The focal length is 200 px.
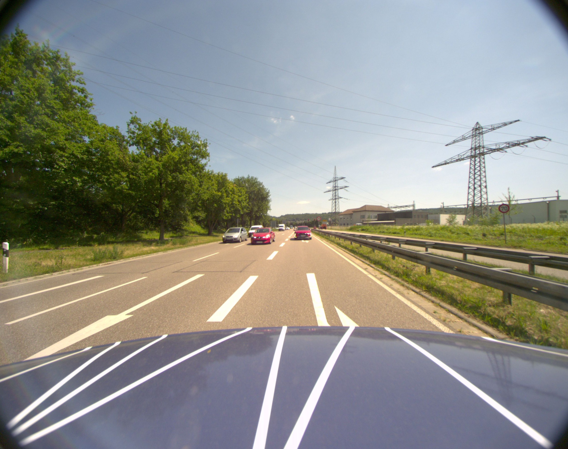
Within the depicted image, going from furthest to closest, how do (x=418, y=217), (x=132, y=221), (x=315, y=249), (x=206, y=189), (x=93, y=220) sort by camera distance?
(x=418, y=217), (x=132, y=221), (x=93, y=220), (x=206, y=189), (x=315, y=249)

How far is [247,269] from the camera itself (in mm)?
7843

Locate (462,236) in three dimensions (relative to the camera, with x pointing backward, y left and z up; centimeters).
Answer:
(-2154, -1913, -106)

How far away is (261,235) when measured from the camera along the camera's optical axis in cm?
1714

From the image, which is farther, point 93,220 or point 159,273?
point 93,220

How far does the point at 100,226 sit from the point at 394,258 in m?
29.7

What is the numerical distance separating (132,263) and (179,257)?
222 cm

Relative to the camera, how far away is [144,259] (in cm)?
1148

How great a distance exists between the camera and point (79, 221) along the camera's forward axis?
778 inches

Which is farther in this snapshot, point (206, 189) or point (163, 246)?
point (206, 189)

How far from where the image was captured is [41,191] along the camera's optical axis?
48.5ft

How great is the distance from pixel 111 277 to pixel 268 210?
65151 millimetres

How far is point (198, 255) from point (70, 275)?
5.36 meters

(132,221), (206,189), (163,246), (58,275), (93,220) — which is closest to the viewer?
(58,275)

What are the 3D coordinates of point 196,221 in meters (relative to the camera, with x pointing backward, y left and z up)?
(-47.48, 21.19, 1.10)

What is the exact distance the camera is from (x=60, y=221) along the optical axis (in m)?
18.7

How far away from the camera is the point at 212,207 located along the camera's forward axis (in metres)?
28.6

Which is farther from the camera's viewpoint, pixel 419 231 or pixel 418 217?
pixel 418 217

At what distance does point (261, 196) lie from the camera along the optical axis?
4680cm

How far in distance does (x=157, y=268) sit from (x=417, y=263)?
31.8 feet

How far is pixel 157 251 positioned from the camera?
522 inches

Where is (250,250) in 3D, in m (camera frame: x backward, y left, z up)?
(-13.51, 2.37, -1.64)

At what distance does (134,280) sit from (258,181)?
42602 millimetres
